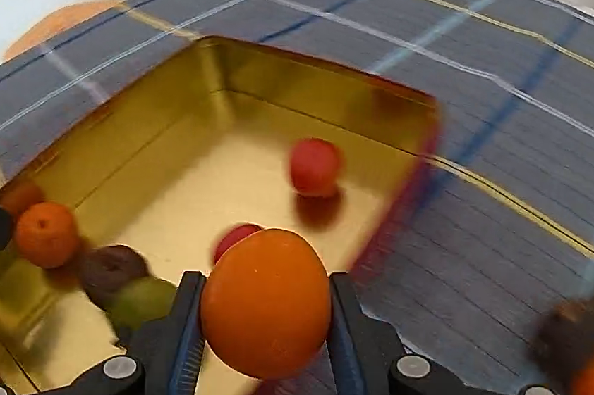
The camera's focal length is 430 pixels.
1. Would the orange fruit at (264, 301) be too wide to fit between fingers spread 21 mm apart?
Yes
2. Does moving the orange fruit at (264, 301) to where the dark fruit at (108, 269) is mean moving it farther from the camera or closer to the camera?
Farther
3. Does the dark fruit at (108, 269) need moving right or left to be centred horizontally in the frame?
Right
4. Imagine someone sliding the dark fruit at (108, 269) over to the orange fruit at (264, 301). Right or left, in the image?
Right
